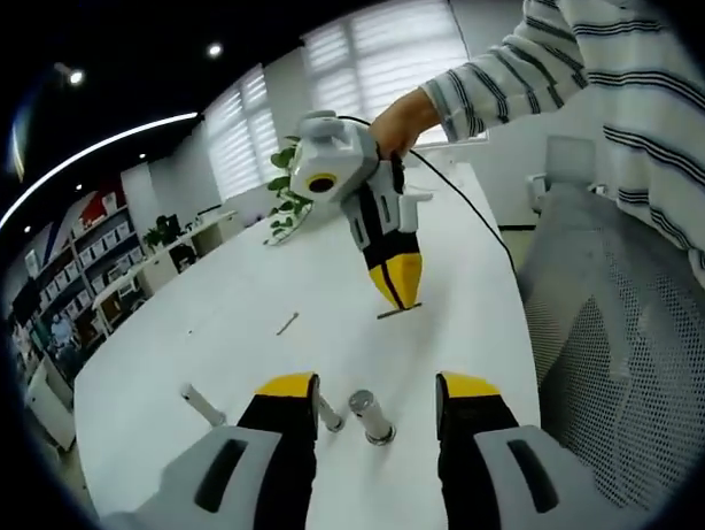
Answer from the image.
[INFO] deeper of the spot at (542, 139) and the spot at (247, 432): The spot at (542, 139)
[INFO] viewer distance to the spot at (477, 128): 0.228 m
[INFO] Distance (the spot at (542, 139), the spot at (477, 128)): 2.261 m
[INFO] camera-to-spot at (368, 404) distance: 0.148 m
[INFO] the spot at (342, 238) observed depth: 0.665 m
